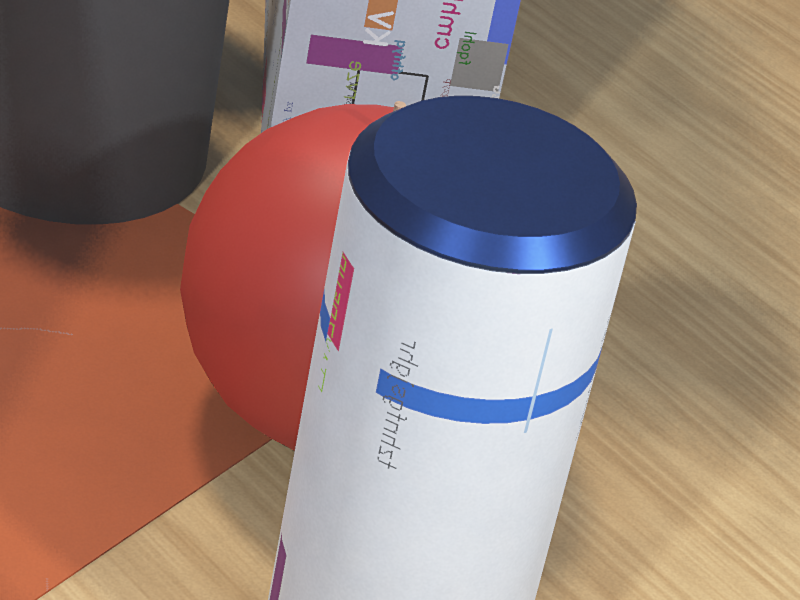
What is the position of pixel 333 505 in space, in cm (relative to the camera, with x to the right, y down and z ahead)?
(-1.3, 3.9, 47.9)

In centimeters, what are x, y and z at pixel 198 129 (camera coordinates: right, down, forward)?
(-5.2, -4.4, 65.5)

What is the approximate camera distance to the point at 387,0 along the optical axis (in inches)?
24.93

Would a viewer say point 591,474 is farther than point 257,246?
Yes

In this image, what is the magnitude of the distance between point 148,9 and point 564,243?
0.675 ft

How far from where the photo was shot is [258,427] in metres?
0.570

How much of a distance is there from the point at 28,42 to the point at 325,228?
117mm

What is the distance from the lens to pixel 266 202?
55.0cm

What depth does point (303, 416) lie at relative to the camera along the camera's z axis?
48.6 cm

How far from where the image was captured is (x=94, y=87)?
624mm

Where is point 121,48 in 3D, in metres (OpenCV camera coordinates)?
(-0.068, -0.061, 0.619)

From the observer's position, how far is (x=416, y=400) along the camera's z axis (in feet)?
1.493

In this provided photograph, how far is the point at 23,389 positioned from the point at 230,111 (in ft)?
0.459

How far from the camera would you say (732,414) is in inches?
24.81

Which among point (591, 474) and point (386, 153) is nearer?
point (386, 153)

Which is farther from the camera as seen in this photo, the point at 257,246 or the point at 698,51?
the point at 698,51

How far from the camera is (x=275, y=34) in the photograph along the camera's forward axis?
2.238 feet

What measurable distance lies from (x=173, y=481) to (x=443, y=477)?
126 millimetres

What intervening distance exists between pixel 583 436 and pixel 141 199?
131mm

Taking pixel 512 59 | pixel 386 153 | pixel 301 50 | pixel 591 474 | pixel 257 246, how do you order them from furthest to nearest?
pixel 512 59 → pixel 301 50 → pixel 591 474 → pixel 257 246 → pixel 386 153

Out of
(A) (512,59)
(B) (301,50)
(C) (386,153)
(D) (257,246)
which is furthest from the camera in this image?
(A) (512,59)

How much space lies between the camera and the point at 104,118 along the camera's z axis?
630mm

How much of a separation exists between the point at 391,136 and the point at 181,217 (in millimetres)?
210
